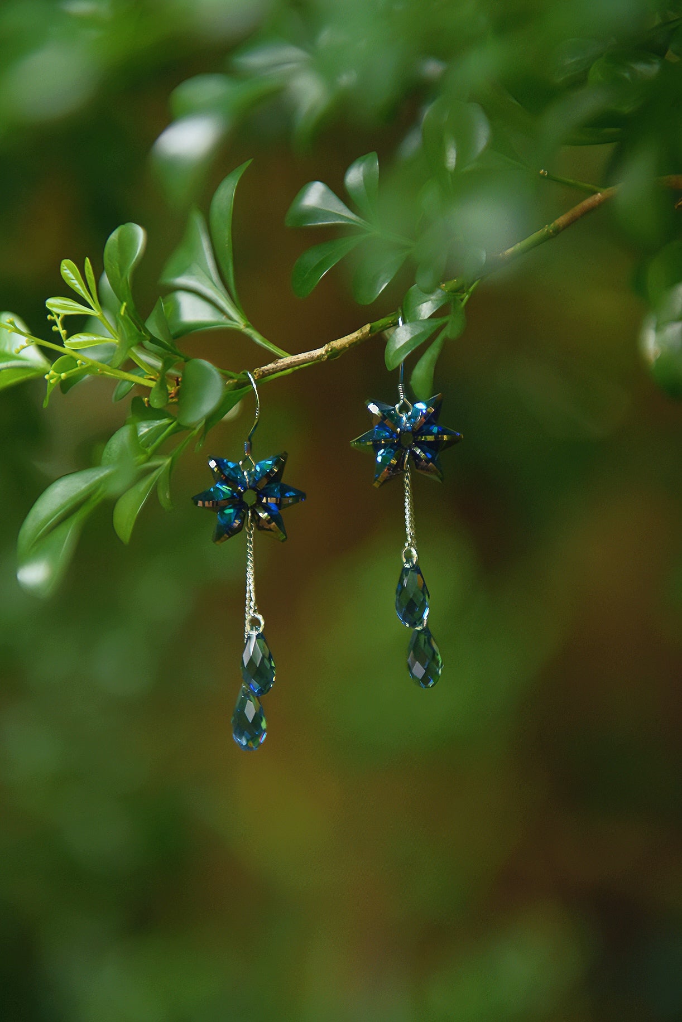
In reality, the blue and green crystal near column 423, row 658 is 6 millimetres wide.
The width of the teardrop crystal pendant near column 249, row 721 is 6 millimetres.
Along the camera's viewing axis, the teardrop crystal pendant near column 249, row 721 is 241 millimetres out.
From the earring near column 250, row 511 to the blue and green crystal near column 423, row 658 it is 42 millimetres.
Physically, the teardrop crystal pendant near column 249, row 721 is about 12 millimetres in length.
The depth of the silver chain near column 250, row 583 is 244 millimetres.
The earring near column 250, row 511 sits 239 millimetres from the camera.
